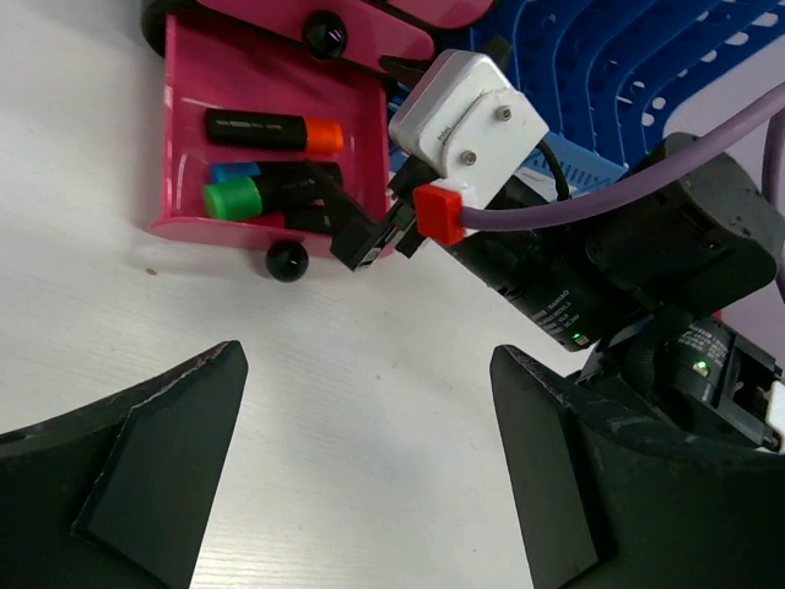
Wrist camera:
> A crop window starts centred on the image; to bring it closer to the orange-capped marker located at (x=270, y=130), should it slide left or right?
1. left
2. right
1.
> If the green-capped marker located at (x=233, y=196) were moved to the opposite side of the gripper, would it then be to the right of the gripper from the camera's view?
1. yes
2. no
1.
